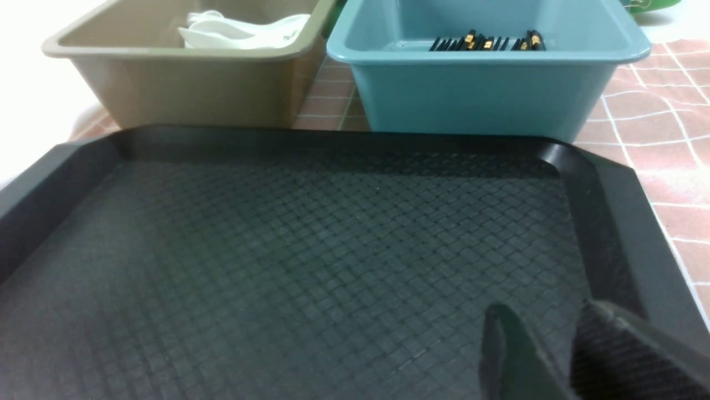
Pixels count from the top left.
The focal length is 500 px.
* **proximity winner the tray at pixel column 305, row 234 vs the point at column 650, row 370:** The point at column 650, row 370
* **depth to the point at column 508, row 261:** 0.32 m
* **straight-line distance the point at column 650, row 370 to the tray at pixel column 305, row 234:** 0.28 m
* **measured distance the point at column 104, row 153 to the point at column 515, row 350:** 0.43 m
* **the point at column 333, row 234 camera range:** 0.35 m
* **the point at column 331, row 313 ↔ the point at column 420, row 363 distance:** 0.06 m
